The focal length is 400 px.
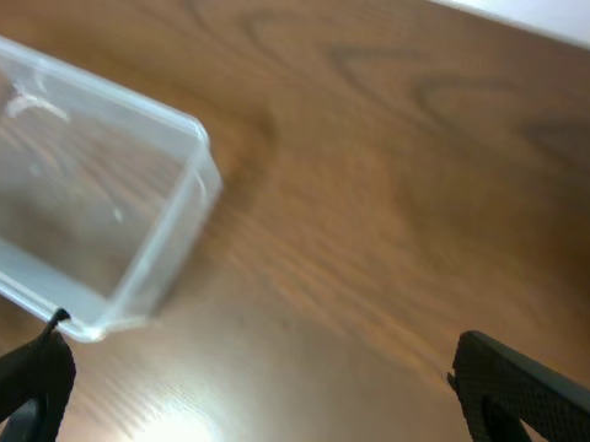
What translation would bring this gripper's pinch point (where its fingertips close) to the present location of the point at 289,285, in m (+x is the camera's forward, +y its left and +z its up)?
(0.274, -0.003, -0.025)

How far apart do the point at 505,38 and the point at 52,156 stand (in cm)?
49.1

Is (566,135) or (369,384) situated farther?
(566,135)

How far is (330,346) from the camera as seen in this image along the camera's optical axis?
35.3 centimetres

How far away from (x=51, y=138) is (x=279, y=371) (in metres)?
0.355

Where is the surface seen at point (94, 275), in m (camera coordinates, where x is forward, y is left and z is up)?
(0.385, 0.203, -0.055)

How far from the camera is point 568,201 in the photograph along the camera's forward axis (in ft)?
1.212

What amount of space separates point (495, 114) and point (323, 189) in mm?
177

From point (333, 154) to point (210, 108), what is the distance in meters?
0.140

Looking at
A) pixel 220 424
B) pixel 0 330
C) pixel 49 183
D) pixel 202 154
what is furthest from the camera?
pixel 49 183

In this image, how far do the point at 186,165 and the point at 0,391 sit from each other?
35.7cm

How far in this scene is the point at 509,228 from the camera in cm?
36.7

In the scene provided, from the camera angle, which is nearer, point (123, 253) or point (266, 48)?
point (123, 253)

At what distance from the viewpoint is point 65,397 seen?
89mm

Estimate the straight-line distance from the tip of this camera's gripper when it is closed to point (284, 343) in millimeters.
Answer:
273

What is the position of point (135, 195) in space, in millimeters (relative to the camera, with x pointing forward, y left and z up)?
(402, 166, 26)

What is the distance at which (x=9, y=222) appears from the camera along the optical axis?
40.6 centimetres

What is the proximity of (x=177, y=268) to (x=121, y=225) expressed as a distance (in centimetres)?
7.8

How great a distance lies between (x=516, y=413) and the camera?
0.077 metres

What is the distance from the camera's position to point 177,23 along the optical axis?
44.8 cm

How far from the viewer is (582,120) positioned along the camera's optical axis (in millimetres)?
386

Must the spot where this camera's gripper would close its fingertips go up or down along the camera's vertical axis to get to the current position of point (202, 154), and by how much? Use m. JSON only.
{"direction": "up", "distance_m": 0.085}

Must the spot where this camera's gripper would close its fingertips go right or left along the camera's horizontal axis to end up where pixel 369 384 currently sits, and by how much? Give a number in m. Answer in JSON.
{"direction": "right", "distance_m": 0.071}

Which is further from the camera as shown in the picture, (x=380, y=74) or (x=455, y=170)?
(x=380, y=74)

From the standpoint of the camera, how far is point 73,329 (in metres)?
0.274

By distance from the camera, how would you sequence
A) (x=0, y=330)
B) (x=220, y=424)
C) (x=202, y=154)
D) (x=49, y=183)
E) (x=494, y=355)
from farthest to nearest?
1. (x=49, y=183)
2. (x=0, y=330)
3. (x=220, y=424)
4. (x=202, y=154)
5. (x=494, y=355)

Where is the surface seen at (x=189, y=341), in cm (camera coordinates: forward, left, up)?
(36.2, 9.8, -11.2)
